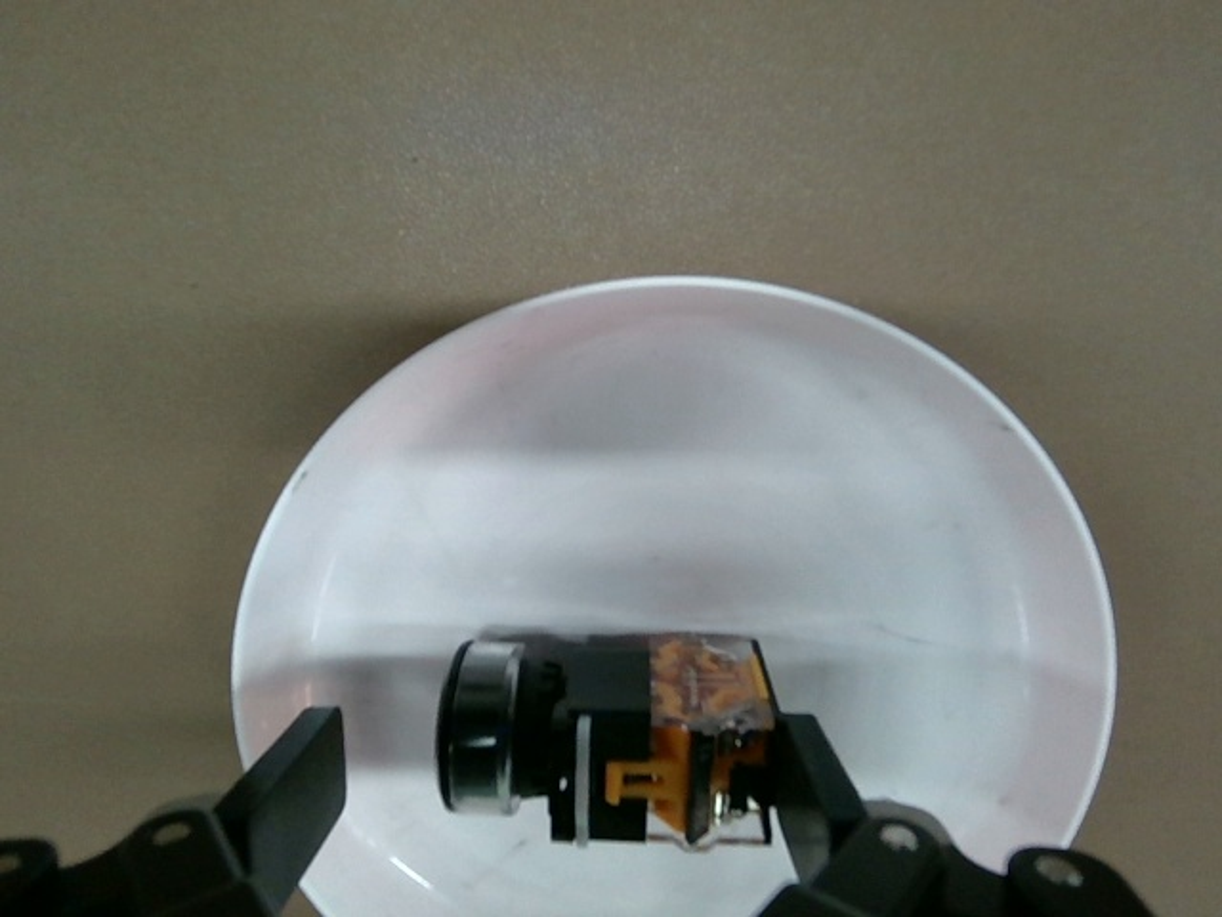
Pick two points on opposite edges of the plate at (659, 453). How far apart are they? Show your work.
Actual size ≈ 17.3 cm
Edge pixels: (241, 597), (1106, 597)
Size in the image = 1106 - 241 = 865 px
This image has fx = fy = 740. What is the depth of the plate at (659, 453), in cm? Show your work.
Depth = focal length · actual size / size in the image = 740 · 17.3 / 865 = 14.8 cm
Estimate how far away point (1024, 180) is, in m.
0.147
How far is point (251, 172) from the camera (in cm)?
14.8
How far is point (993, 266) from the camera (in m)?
0.151
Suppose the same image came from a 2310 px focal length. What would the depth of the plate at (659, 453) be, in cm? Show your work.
Depth = focal length · actual size / size in the image = 2310 · 17.3 / 865 = 46.2 cm
